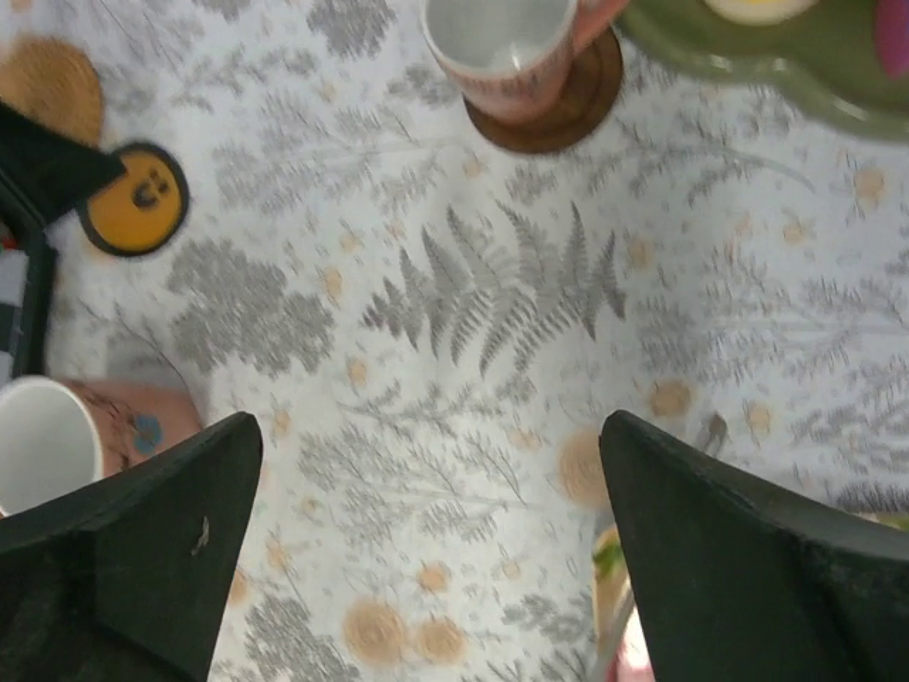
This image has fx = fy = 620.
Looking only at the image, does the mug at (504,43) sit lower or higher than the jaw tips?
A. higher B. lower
A
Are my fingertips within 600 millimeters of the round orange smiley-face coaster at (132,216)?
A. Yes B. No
A
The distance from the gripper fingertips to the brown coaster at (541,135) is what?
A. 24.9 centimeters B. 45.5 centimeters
A
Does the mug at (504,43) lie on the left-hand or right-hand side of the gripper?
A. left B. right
B
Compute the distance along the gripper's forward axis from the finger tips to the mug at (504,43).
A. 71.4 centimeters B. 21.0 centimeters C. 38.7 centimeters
B
